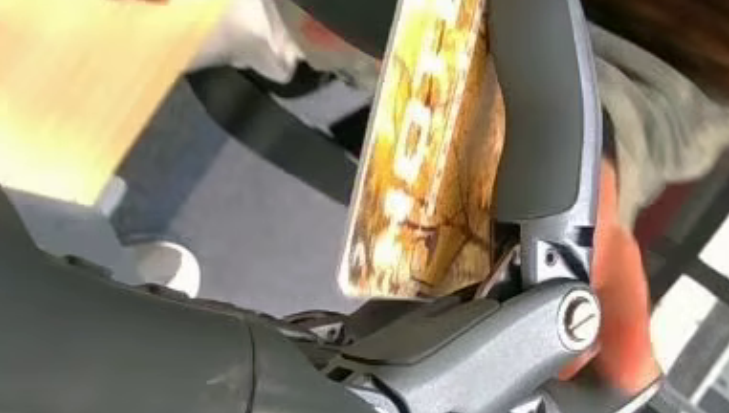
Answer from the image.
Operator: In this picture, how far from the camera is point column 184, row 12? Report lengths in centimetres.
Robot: 64.5 centimetres
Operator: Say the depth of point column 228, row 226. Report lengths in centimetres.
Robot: 227.4 centimetres
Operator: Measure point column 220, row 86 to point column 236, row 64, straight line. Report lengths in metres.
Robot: 0.030 metres
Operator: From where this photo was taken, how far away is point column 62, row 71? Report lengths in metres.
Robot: 0.608 metres
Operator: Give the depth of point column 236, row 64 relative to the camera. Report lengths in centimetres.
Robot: 92.1 centimetres
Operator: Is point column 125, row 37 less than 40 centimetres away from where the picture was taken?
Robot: no
